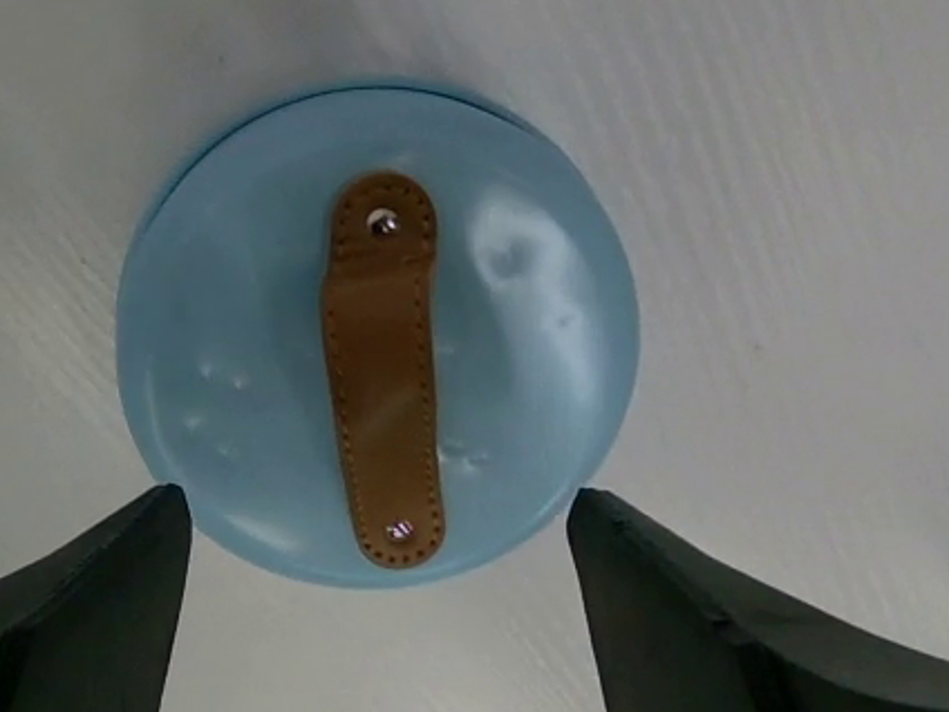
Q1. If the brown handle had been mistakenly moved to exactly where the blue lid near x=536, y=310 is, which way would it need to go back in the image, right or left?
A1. left

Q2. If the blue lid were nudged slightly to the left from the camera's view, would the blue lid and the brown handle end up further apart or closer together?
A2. closer together

